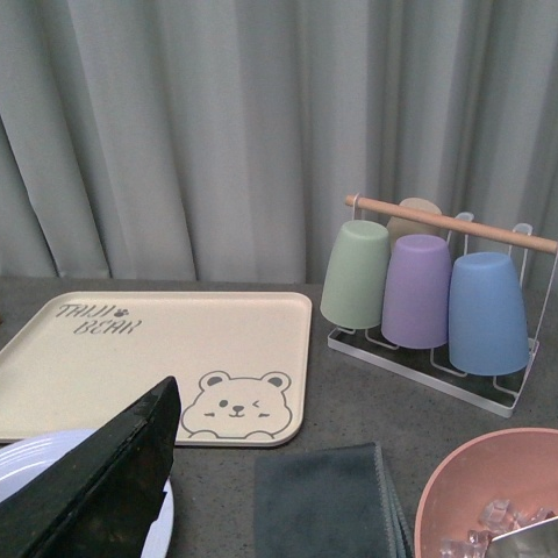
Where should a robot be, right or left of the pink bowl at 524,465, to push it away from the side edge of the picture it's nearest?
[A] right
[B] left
[A] right
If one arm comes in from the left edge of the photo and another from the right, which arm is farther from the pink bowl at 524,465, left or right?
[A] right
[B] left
[B] left
